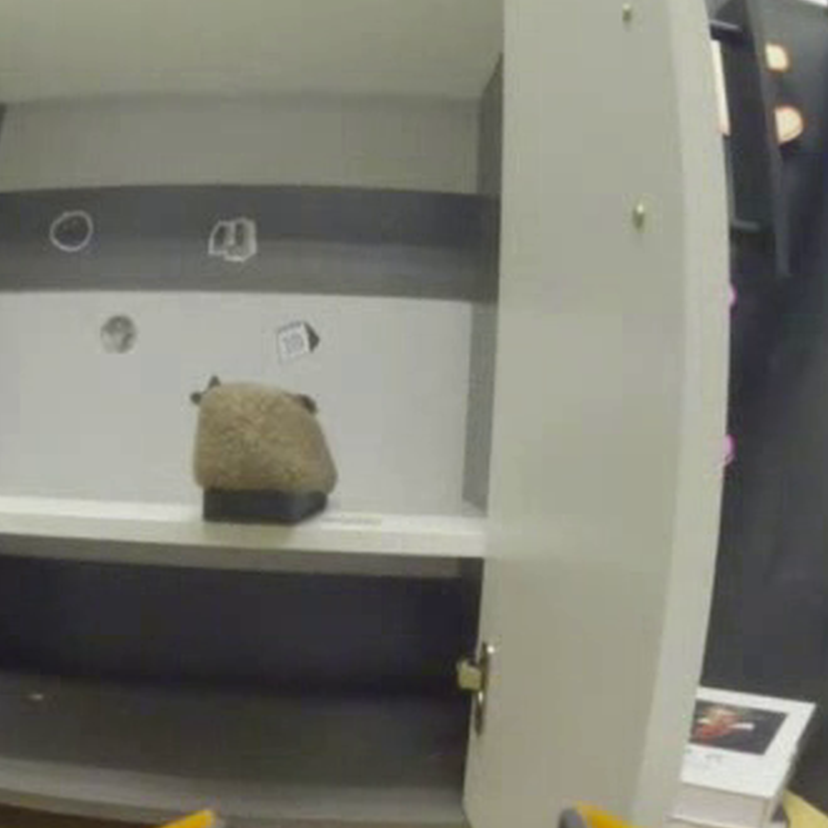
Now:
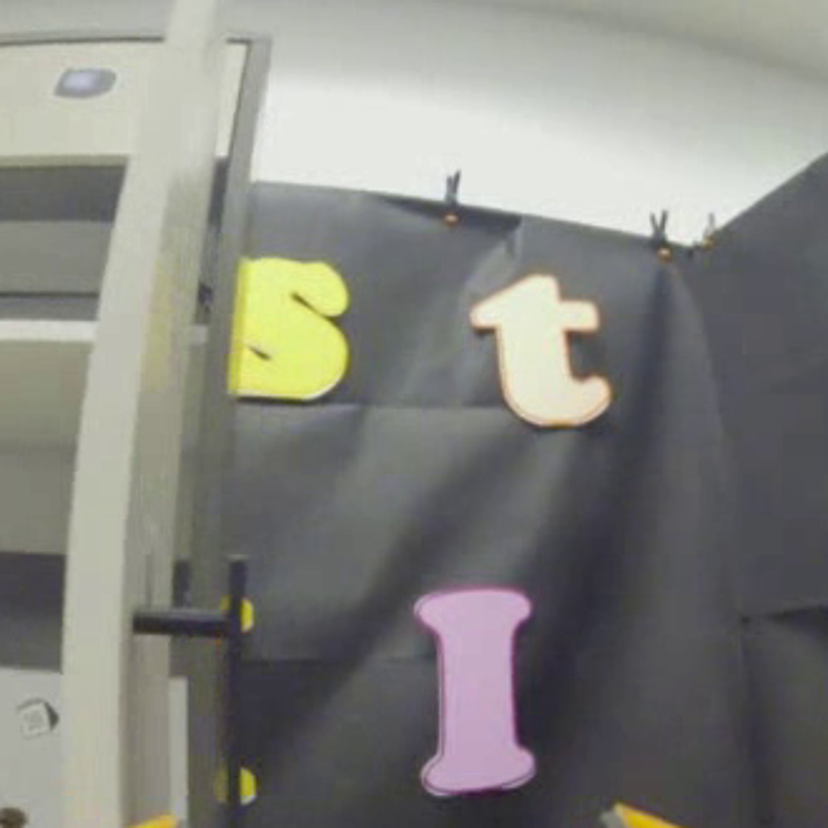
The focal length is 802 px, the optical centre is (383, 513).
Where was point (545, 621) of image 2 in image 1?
[747, 319]
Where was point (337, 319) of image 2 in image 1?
hidden
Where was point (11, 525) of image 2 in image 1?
[276, 162]
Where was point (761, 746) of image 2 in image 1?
out of view
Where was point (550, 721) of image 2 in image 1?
[747, 416]
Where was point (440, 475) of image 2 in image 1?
hidden
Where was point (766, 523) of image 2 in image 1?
out of view
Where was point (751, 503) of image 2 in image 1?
out of view
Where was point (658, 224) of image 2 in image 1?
out of view
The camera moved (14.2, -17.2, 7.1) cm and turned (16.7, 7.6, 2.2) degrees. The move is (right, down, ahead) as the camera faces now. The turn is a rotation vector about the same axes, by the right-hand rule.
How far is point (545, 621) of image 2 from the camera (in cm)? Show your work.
Same point in image 1: (747, 319)
Lens distortion: too large to triangulate
Depth ≈ 102.7 cm
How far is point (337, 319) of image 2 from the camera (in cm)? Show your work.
Same point in image 1: hidden, so can't triangulate
Depth ≈ 108.9 cm
